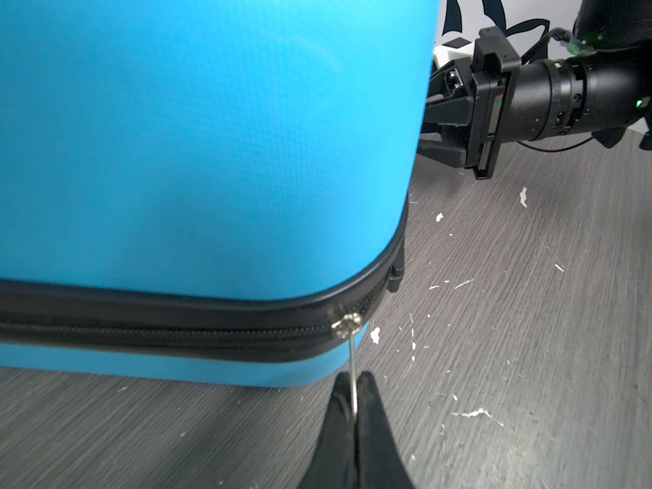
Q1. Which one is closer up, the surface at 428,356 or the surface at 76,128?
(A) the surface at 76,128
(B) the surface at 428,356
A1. A

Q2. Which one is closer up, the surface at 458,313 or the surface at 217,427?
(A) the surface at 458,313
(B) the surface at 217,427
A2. B

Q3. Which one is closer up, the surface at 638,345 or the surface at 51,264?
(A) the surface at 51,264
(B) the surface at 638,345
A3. A

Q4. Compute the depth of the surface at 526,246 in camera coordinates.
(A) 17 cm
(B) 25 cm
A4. B

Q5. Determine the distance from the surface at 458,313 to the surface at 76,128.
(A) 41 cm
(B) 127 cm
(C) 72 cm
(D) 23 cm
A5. D

